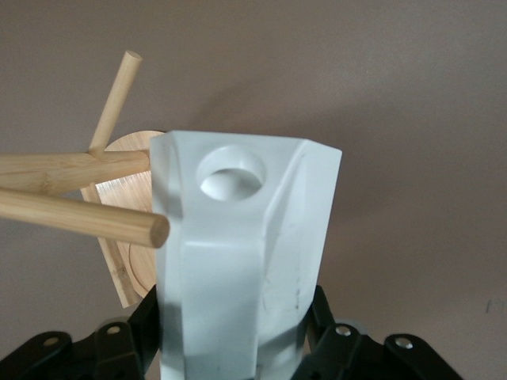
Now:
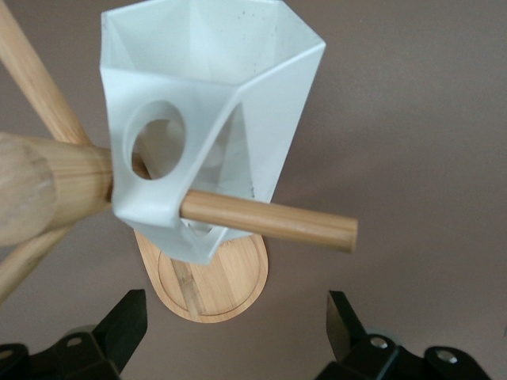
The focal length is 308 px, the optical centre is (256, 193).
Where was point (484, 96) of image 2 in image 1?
[458, 66]
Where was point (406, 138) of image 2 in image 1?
[375, 114]
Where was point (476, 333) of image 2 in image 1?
[457, 309]
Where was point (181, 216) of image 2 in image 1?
moved
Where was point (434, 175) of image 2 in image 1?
[407, 151]
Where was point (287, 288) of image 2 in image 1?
hidden
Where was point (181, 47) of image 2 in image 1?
moved
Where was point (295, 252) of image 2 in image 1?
hidden
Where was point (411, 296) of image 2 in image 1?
[388, 275]
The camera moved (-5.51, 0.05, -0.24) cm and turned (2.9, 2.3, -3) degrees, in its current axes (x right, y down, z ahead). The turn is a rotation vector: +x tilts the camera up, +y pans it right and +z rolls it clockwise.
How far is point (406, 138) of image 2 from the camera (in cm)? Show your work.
In image 1: (375, 114)
Lens distortion: small
Corrected for the turn = (375, 114) rotated by (-2.9, -2.3, 3) degrees = (363, 137)
Parallax in x = 363 − 406 = -43 px
Pixels from centre = 363 − 256 = 107 px
Depth = (focal length × move right − pixels from centre × move ahead) ÷ parallax = (308 × (-5.51) − 107 × (-0.24)) ÷ (-43) = (-1697.08 − (-25.68)) ÷ (-43) = -1671.4 ÷ (-43) = 38.9 cm
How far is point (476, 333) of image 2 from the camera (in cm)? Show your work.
In image 1: (457, 309)
Lens distortion: small
Corrected for the turn = (457, 309) rotated by (-2.9, -2.3, 3) degrees = (437, 334)
Parallax in x = 437 − 476 = -39 px
Pixels from centre = 437 − 256 = 181 px
Depth = (focal length × move right − pixels from centre × move ahead) ÷ parallax = (308 × (-5.51) − 181 × (-0.24)) ÷ (-39) = (-1697.08 − (-43.44)) ÷ (-39) = -1653.64 ÷ (-39) = 42.4 cm
